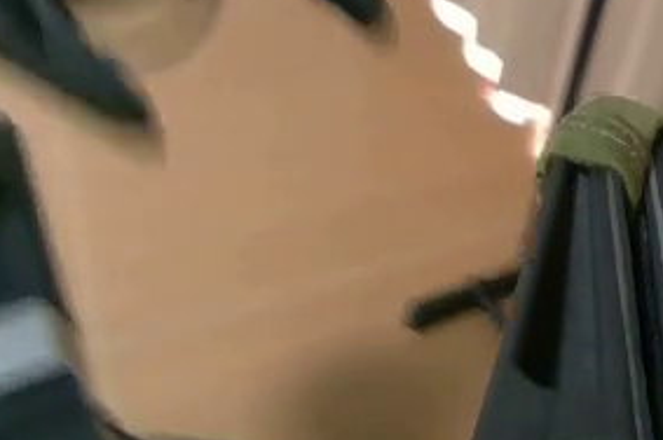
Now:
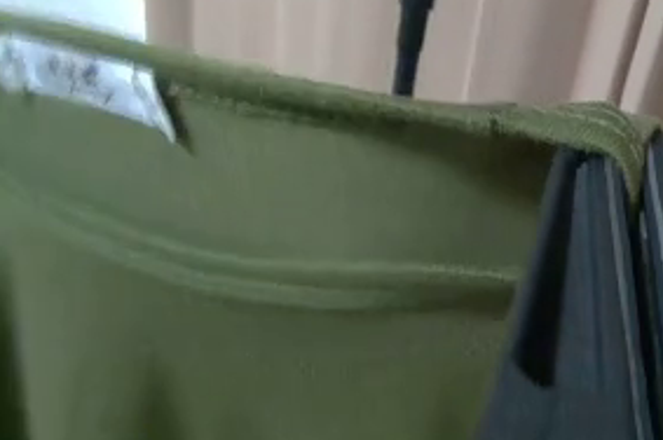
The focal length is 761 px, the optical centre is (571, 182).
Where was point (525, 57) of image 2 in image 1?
out of view
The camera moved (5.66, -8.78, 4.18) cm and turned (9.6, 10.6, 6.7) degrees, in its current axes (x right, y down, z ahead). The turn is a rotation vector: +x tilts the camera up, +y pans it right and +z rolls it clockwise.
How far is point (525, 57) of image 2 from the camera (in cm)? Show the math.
In image 1: out of view, so can't triangulate
Depth ≈ 82.2 cm
